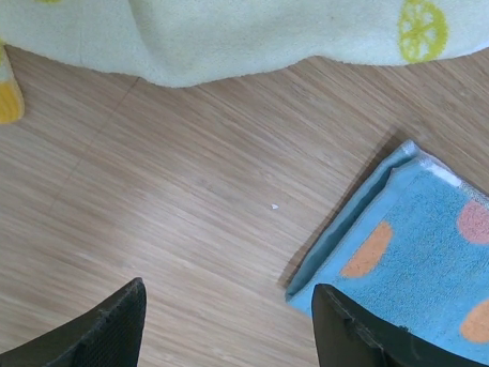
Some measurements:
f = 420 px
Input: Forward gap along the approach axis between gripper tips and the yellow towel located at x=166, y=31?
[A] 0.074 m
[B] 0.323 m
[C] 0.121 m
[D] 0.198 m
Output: C
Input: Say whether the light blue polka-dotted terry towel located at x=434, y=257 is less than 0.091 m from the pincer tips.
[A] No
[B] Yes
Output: A
